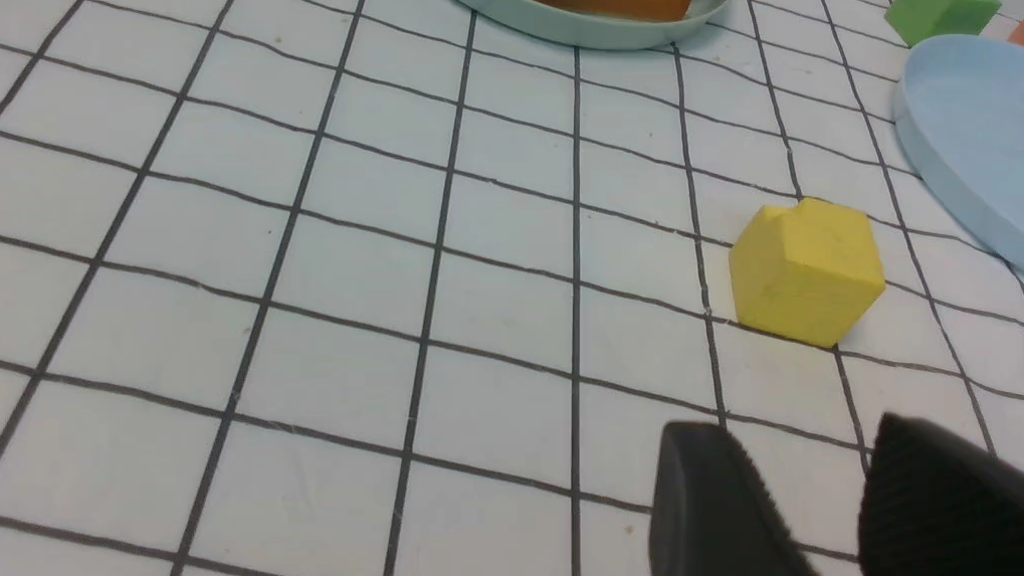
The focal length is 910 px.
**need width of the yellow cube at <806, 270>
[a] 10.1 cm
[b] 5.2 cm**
[b]

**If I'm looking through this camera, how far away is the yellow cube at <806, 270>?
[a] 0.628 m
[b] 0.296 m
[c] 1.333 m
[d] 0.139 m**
[b]

